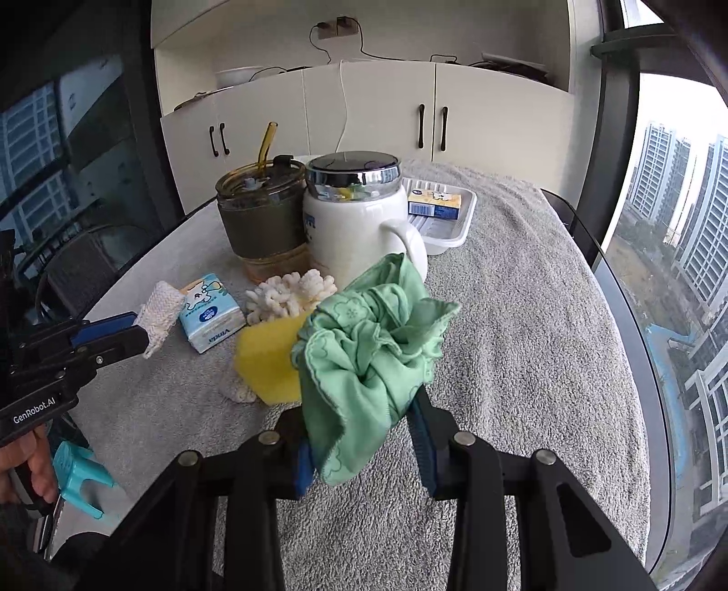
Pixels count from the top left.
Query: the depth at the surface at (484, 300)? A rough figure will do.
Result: roughly 25 centimetres
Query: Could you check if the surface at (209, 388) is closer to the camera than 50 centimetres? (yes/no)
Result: yes
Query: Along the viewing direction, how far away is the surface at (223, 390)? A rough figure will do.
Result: roughly 18 centimetres
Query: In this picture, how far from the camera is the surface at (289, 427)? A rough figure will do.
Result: roughly 9 centimetres
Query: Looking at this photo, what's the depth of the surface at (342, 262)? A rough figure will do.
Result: roughly 21 centimetres
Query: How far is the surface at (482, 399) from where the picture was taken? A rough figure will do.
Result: roughly 17 centimetres
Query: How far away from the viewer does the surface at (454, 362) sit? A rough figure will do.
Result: roughly 20 centimetres
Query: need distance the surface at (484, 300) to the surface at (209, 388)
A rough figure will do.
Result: roughly 25 centimetres
